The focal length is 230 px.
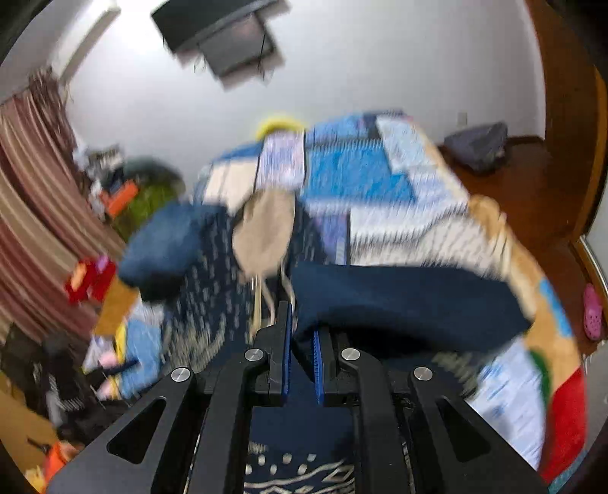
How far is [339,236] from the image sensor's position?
39.7cm

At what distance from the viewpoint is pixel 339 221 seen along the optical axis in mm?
415

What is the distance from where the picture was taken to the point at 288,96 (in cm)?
117.7

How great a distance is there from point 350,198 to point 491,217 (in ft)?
0.904

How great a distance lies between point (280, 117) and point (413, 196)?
3.826 ft

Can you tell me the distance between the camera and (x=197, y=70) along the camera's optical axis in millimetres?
1041

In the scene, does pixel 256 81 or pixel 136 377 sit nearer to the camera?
pixel 136 377

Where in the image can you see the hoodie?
[403,300]

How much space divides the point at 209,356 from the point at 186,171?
5.504ft

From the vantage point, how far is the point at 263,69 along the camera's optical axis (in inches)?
41.48

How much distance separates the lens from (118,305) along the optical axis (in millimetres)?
692

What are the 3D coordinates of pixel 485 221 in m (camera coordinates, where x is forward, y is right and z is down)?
(0.276, 0.294, -0.047)

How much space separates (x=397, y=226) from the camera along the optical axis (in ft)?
1.237

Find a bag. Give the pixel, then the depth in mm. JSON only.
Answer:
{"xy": [478, 146], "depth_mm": 915}

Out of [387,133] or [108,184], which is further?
[108,184]

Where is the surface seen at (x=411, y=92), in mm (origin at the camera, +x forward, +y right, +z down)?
(1040, 684, -949)

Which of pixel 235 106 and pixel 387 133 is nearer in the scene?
pixel 387 133

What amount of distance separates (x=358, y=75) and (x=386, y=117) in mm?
710

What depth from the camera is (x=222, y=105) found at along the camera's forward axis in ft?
4.045
